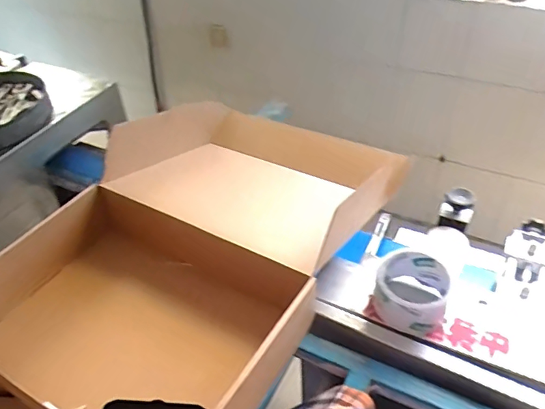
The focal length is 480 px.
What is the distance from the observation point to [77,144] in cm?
141.8

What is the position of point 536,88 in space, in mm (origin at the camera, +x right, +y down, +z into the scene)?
(848, -374, 1564)

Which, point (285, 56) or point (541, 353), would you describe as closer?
point (541, 353)

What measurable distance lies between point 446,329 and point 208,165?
0.437 m

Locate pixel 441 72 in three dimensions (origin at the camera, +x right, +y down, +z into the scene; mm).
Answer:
(581, -453, 1666)

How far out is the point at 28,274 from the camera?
2.125 ft

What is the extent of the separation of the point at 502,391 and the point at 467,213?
593 mm

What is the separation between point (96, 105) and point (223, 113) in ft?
2.276

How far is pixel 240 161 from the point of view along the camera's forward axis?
0.807 m

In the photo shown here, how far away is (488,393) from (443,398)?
0.060 meters

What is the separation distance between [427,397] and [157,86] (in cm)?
210.9

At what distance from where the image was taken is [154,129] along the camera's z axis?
767 millimetres

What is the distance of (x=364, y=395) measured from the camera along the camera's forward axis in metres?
0.520

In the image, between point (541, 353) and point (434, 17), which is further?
point (434, 17)

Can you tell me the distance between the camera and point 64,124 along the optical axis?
135.7cm

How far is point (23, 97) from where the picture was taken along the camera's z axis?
4.668 ft

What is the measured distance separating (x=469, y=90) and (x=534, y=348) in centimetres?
131.0

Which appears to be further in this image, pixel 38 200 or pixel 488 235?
pixel 488 235

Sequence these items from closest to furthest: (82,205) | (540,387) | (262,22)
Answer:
(540,387) < (82,205) < (262,22)

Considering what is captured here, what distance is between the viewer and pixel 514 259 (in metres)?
0.971

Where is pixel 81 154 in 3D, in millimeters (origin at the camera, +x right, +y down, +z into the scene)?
(-577, -152, 1448)

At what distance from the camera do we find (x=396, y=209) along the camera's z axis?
1927 millimetres

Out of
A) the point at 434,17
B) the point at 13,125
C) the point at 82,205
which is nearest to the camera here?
the point at 82,205
